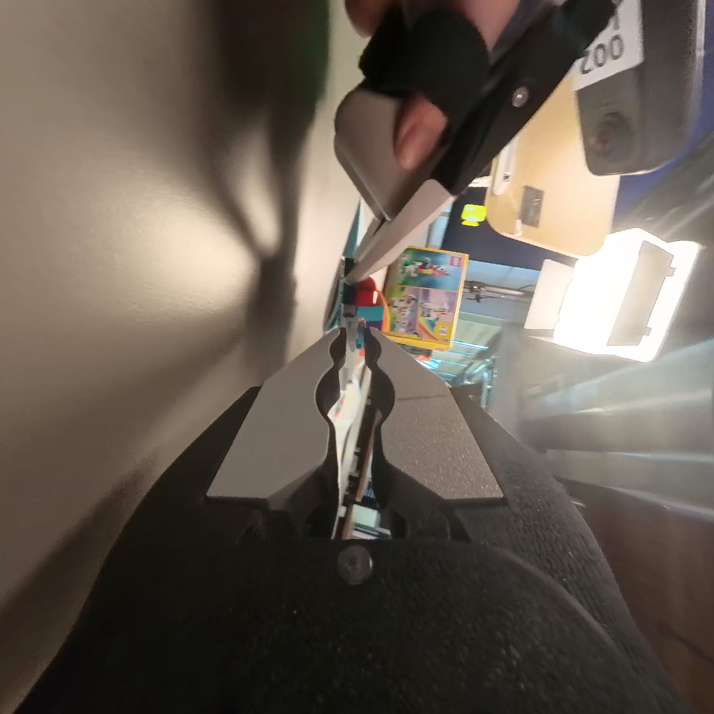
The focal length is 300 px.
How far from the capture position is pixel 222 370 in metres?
0.113

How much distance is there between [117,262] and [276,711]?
0.083m

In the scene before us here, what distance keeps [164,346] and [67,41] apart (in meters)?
0.060

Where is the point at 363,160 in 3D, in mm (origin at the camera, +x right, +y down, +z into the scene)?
(3, -85, 129)

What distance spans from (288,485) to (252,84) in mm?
123

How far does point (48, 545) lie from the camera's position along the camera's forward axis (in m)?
0.064

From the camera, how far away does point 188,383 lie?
0.096 metres

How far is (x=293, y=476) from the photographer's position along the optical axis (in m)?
0.069

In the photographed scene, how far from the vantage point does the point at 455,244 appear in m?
2.255

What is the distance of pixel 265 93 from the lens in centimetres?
10.5

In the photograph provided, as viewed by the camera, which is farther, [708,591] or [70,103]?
[708,591]

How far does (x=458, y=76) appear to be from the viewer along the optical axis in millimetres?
106

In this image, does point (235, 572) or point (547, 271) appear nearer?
point (235, 572)

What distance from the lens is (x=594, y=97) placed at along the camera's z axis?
0.502 feet

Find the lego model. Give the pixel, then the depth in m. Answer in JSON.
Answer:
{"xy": [367, 305], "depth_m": 0.165}

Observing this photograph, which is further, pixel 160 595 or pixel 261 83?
pixel 261 83

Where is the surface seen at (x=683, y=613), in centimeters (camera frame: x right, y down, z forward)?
(237.1, 186.0, 217.6)

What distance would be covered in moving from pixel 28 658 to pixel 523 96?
0.210 meters
